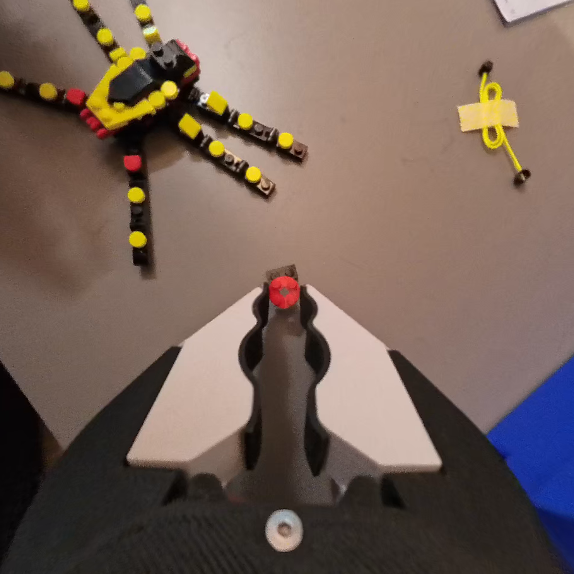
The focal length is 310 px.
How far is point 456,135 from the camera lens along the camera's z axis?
0.626ft

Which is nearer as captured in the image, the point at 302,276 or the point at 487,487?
the point at 487,487

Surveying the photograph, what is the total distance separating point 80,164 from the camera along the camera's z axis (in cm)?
17.9

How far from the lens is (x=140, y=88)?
0.532ft

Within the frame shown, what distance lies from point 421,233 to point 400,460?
5.72 inches

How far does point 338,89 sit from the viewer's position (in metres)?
0.193

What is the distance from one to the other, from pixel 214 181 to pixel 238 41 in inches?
3.36

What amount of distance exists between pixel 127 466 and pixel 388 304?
0.478 ft

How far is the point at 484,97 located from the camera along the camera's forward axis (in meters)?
0.192

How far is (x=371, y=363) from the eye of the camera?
87 mm

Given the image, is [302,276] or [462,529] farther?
[302,276]

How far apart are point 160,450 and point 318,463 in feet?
0.123

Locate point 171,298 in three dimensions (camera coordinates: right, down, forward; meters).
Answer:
(-0.062, 0.007, 0.168)

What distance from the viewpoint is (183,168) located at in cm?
18.1

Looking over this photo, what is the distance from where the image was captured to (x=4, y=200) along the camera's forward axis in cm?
17.3

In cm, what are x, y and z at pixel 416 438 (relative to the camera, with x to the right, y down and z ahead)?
(2.8, 3.4, 6.6)

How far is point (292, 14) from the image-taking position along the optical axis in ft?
0.654

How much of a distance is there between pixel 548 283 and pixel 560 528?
4.89 inches

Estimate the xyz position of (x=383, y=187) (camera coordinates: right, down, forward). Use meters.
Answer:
(0.055, -0.055, 0.184)

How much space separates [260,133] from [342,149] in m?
0.047
